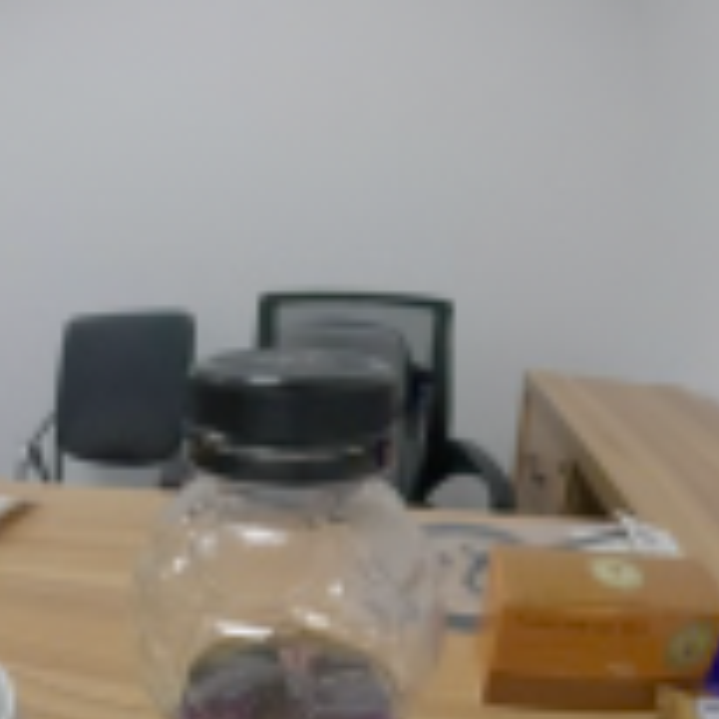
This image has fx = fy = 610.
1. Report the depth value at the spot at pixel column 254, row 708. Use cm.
roughly 8.6 cm
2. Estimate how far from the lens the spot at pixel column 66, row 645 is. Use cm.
roughly 34.4 cm
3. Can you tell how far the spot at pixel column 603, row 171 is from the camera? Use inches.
roughly 61.8 in
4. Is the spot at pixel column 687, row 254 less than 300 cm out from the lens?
yes
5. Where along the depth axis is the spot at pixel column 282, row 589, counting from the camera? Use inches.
roughly 3.6 in
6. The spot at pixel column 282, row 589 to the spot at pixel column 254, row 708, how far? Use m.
roughly 0.021 m
